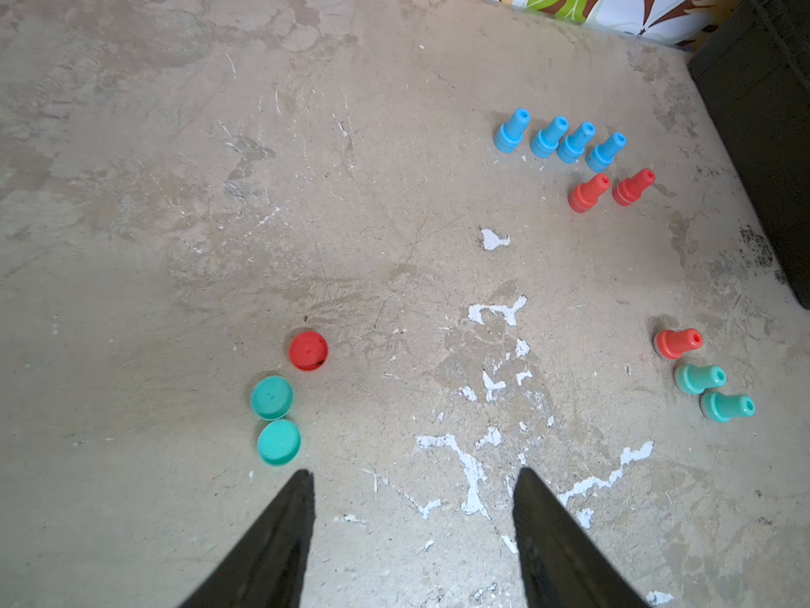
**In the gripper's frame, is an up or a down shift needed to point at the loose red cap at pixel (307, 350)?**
down

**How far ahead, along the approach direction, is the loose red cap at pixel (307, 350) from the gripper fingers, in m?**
0.140 m

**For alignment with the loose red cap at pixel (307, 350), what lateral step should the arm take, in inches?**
left by 3.1 in

